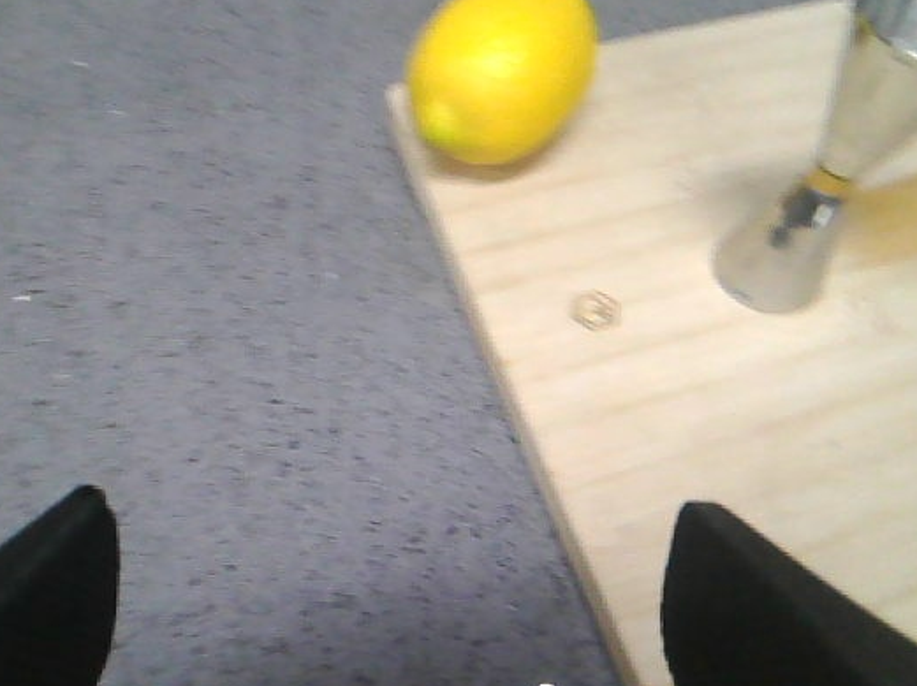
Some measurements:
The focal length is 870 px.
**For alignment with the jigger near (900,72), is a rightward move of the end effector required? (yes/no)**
yes

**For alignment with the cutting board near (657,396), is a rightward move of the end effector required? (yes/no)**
yes

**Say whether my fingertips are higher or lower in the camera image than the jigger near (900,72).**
lower

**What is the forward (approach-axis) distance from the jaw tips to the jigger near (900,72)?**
approx. 13.9 cm

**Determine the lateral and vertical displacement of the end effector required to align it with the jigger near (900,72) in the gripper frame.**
13.5 cm to the right, 4.9 cm up

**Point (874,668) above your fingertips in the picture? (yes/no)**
no

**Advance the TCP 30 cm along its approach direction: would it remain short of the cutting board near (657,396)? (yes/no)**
no

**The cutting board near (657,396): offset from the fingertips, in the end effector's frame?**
9.0 cm to the right, 5.8 cm down, 16.5 cm forward

